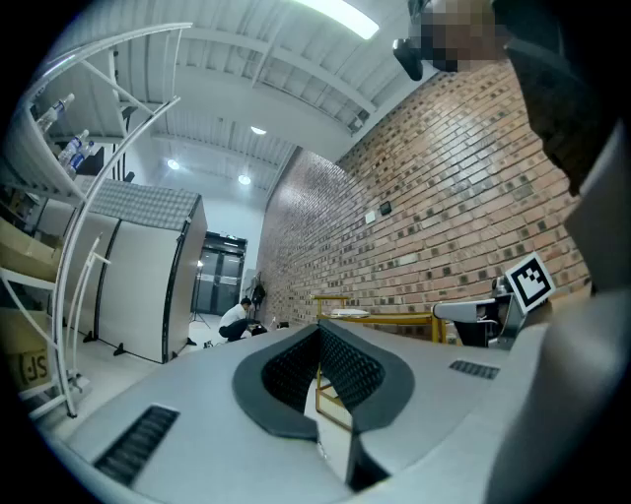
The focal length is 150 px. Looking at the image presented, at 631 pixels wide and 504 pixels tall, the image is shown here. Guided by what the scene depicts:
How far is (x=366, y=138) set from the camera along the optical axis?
54.85 inches

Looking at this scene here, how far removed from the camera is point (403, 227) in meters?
0.910

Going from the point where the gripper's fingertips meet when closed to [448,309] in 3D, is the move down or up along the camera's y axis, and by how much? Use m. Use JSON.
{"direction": "down", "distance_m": 0.040}

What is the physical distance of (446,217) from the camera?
67.5cm

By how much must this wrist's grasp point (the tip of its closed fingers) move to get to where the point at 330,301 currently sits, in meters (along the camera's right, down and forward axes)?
(0.126, 0.466, 1.299)

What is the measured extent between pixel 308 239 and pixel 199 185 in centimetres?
666.2

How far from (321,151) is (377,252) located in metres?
1.508

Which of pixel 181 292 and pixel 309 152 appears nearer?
pixel 181 292

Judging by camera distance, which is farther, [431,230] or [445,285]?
[431,230]

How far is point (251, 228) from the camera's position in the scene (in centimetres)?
630.2

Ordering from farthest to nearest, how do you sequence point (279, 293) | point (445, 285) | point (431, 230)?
1. point (279, 293)
2. point (431, 230)
3. point (445, 285)

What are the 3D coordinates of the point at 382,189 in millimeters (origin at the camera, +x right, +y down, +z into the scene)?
(535, -491, 1126)

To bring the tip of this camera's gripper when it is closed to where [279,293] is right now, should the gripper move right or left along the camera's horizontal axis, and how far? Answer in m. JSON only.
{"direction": "left", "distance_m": 0.726}

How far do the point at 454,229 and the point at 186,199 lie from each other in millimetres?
2331

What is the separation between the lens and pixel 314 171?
2.504m

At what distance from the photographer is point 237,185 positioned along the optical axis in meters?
6.347

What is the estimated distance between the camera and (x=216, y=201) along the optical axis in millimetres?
5705

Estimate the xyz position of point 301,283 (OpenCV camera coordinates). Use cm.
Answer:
(-22.2, 49.2, 204.0)

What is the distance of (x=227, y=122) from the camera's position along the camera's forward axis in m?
3.635

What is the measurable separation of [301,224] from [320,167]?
1010 millimetres

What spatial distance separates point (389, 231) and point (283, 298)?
2.140 metres

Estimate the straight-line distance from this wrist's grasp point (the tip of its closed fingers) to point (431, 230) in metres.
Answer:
0.930

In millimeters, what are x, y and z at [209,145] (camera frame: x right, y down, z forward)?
(-4113, -3981, 4274)

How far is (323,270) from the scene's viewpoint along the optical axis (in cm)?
163.3

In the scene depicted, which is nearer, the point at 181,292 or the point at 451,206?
the point at 451,206

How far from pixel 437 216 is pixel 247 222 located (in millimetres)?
6798

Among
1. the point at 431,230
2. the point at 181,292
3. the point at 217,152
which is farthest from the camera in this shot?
the point at 217,152
